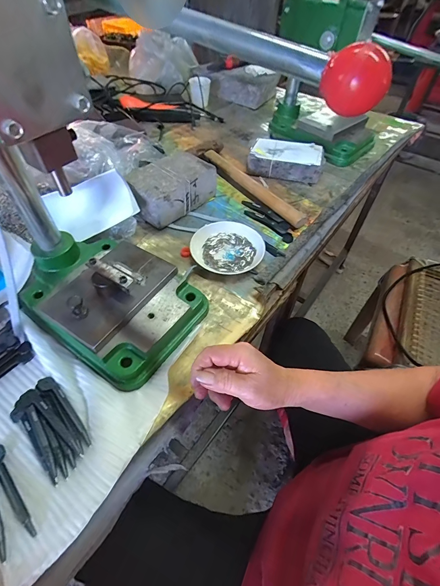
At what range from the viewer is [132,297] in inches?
14.77

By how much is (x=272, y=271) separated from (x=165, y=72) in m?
0.71

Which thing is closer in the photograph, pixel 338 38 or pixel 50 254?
pixel 50 254

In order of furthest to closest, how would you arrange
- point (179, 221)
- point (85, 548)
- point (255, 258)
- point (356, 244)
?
point (356, 244), point (179, 221), point (255, 258), point (85, 548)

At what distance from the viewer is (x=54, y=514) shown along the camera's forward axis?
0.27 metres

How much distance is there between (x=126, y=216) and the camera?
1.559 ft

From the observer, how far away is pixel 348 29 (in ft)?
1.74

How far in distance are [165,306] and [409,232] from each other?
1.26 m

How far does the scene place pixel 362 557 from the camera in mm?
210

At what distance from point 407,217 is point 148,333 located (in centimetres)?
138.2

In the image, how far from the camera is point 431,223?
1263 mm

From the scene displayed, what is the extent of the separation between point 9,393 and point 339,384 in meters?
0.38

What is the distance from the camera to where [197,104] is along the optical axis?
0.81 metres

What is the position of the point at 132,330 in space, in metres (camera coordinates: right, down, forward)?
(-0.105, 0.045, 0.359)

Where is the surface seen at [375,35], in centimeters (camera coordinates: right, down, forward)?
(29.3, -48.6, 56.4)

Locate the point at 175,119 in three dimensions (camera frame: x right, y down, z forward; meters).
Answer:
(-0.116, -0.447, 0.769)

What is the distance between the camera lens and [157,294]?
39.2 cm

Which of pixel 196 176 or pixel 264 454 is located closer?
pixel 196 176

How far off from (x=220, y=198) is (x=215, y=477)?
2.220 feet

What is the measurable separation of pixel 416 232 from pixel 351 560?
1.34 meters

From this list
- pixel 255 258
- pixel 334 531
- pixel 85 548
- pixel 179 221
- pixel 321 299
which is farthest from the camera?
pixel 321 299

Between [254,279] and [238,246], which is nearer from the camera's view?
[254,279]

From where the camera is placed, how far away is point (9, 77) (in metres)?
0.19
